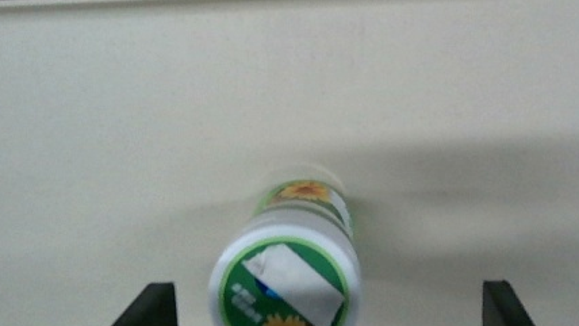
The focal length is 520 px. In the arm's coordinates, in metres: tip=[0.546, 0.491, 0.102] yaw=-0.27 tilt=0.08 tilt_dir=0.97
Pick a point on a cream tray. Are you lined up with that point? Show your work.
Cream tray: at (103, 92)
Spot straight below the gripper: (335, 253)
Error right in the image ≈ -0.117 m
Error up in the image ≈ 0.057 m
Image right, in the arm's axes = (cos(yaw), sin(yaw)) = (cos(-0.27), sin(-0.27)) = (0.964, -0.267)
Image up, in the arm's axes = (-sin(yaw), cos(yaw)) = (0.267, 0.964)
Move = error right × image right + error up × image up = -0.117 × (0.964, -0.267) + 0.057 × (0.267, 0.964) = (-0.098, 0.086) m
Target = tip + move = (0.546, 0.491) + (-0.098, 0.086) = (0.448, 0.577) m
Distance to move = √((-0.098)² + 0.086²) = 0.130 m
Lined up (within 0.02 m)? 0.130 ≥ 0.02, so no
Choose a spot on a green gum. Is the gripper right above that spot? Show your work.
Green gum: at (286, 302)
Spot straight below the gripper: (335, 253)
Error right in the image ≈ -0.017 m
Error up in the image ≈ -0.016 m
Image right, in the arm's axes = (cos(yaw), sin(yaw)) = (cos(-0.27), sin(-0.27)) = (0.964, -0.267)
Image up, in the arm's axes = (-sin(yaw), cos(yaw)) = (0.267, 0.964)
Move = error right × image right + error up × image up = -0.017 × (0.964, -0.267) + (-0.016) × (0.267, 0.964) = (-0.021, -0.011) m
Target = tip + move = (0.546, 0.491) + (-0.021, -0.011) = (0.525, 0.480) m
Distance to move = √((-0.021)² + (-0.011)²) = 0.024 m
Lined up (within 0.02 m)? 0.024 ≥ 0.02, so no
